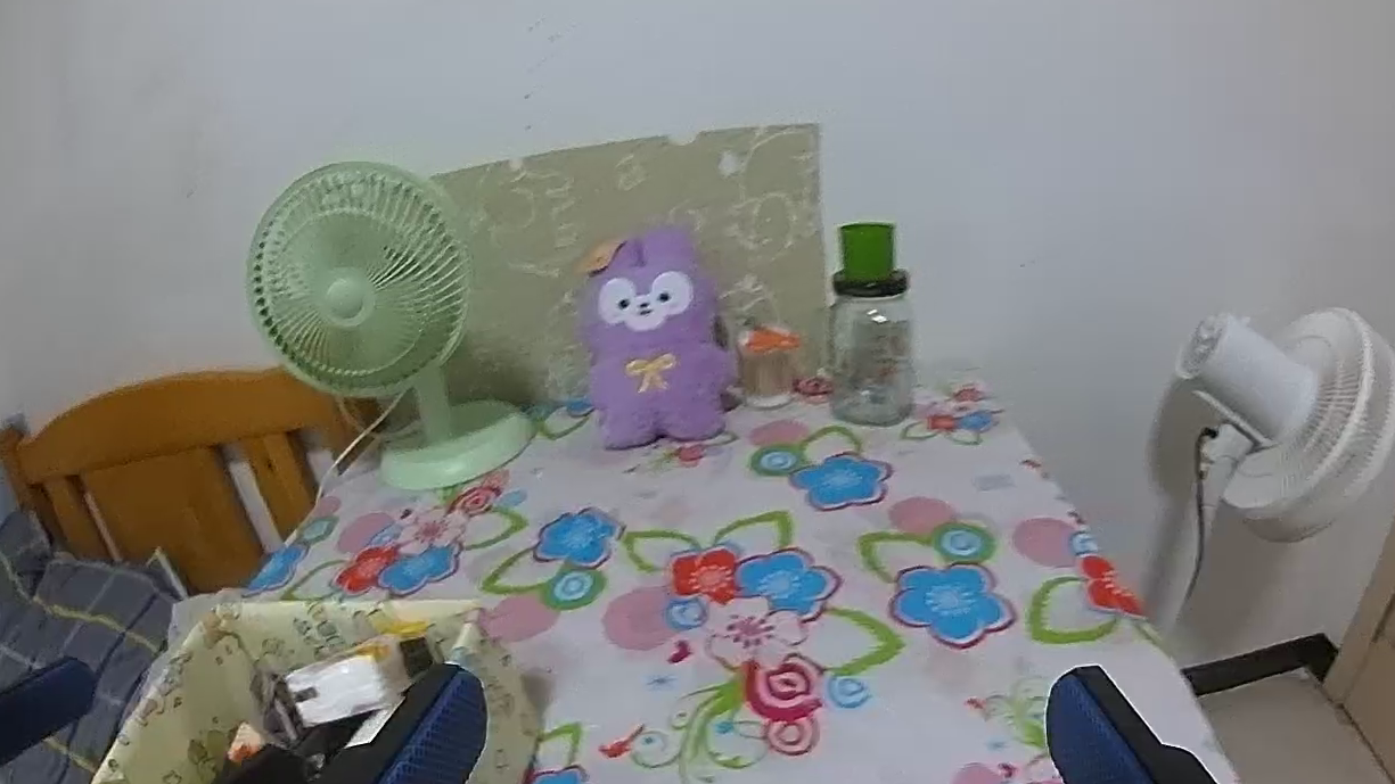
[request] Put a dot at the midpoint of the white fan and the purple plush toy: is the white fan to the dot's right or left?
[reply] right
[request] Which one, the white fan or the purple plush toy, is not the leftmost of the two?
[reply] the white fan
